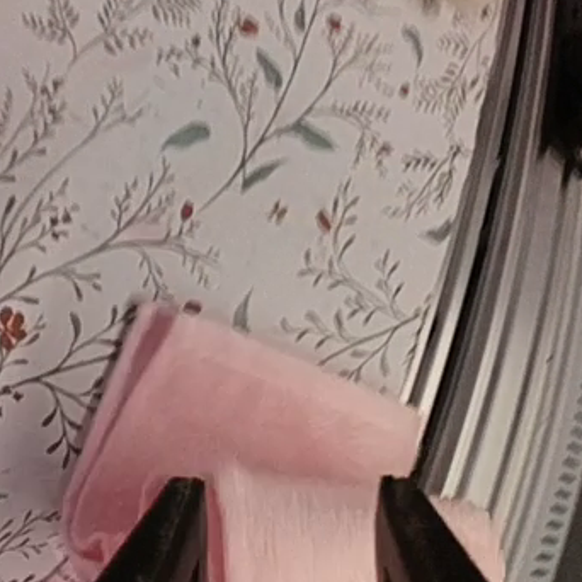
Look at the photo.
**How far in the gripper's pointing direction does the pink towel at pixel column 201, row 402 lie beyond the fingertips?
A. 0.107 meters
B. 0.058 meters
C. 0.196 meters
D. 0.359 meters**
A. 0.107 meters

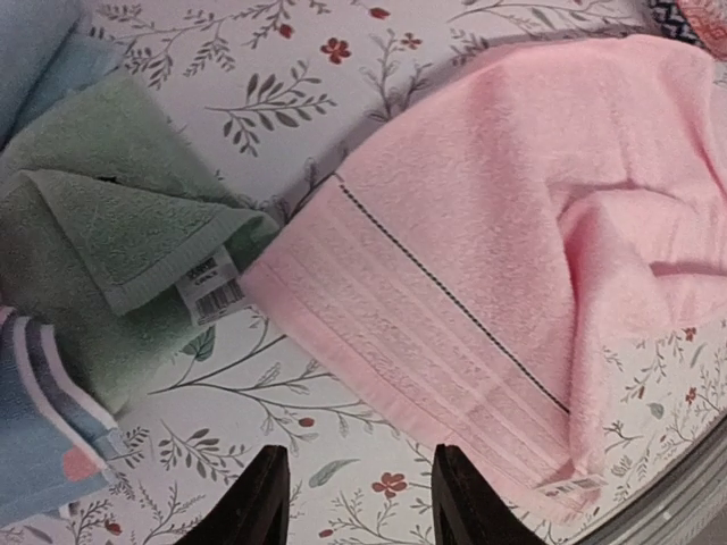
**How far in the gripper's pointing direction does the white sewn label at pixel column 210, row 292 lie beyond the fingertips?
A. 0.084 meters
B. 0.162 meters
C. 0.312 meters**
A. 0.084 meters

